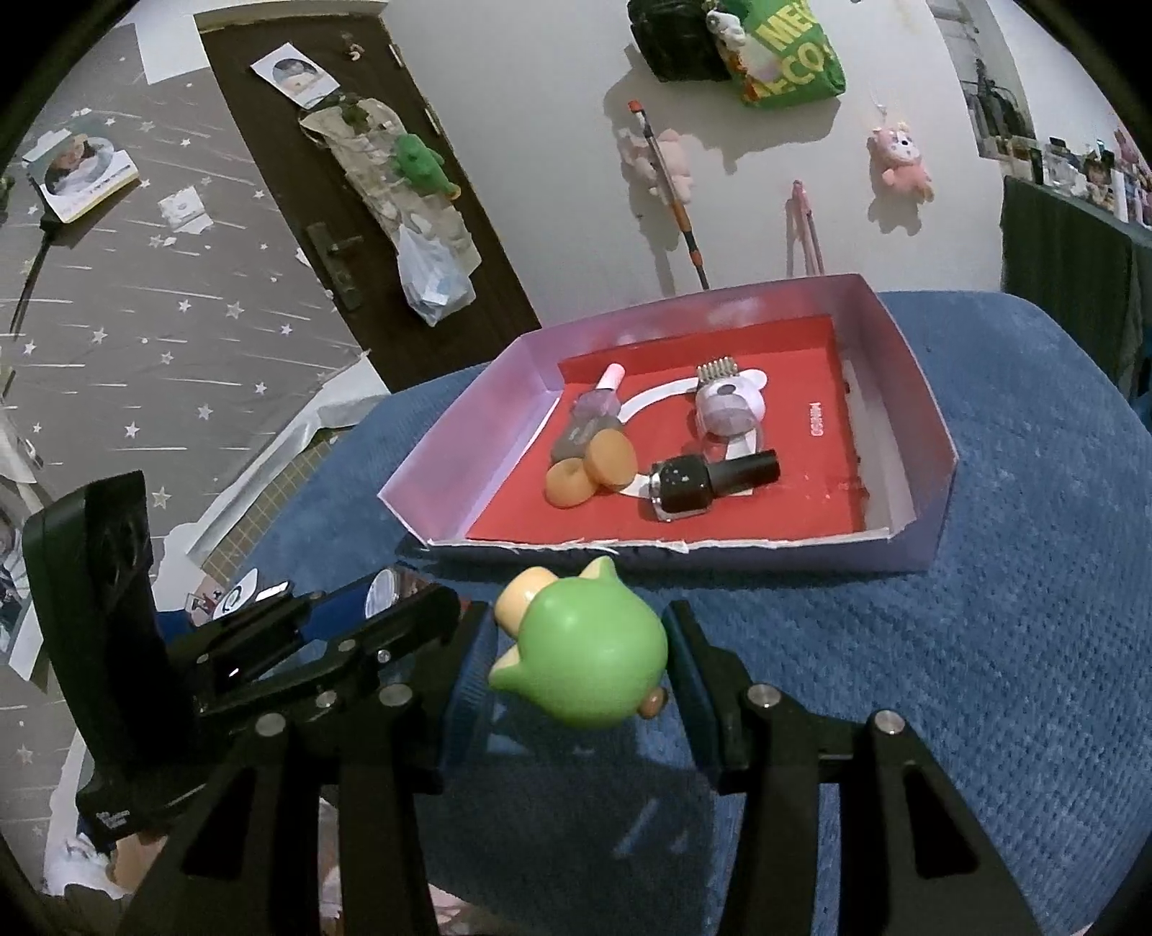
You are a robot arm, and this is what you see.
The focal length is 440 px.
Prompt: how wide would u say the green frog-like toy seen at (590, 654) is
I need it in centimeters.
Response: approximately 3.7 cm

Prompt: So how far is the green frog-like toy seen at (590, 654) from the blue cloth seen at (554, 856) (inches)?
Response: approximately 4.8 in

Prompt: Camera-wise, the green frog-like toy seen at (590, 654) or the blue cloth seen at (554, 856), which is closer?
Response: the green frog-like toy

